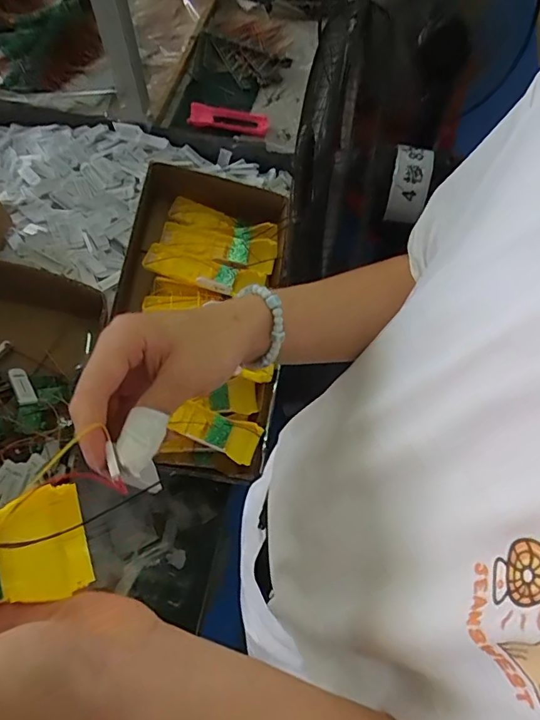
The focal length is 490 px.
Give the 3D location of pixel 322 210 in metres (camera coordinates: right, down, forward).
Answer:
(0.077, -0.217, 0.715)

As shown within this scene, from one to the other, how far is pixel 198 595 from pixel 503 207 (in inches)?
22.32

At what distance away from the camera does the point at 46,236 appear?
0.767 meters

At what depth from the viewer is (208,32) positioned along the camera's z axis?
1.171m

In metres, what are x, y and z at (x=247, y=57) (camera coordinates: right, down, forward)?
(-0.052, -0.689, 1.120)

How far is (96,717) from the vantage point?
0.603 ft

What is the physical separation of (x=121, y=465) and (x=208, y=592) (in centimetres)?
43.8

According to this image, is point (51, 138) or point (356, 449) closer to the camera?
point (356, 449)

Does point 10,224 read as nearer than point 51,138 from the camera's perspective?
Yes

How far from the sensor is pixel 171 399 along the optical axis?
11.25 inches

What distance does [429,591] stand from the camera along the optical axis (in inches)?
9.48

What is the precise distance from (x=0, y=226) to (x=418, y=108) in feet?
2.597

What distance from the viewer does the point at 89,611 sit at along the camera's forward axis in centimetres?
22.3

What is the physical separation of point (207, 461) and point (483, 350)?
0.469 metres

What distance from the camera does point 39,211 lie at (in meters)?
0.823

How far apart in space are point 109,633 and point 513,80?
4.102 feet

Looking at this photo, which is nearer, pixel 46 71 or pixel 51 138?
pixel 51 138

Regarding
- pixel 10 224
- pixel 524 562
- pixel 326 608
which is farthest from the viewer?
pixel 10 224

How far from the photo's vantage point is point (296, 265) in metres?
0.710

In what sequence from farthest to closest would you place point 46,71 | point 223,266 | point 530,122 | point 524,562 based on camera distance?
point 46,71, point 223,266, point 530,122, point 524,562

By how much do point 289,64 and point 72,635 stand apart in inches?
49.38

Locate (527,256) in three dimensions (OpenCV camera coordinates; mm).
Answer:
(120, -49, 231)

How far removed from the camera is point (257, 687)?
0.754 ft
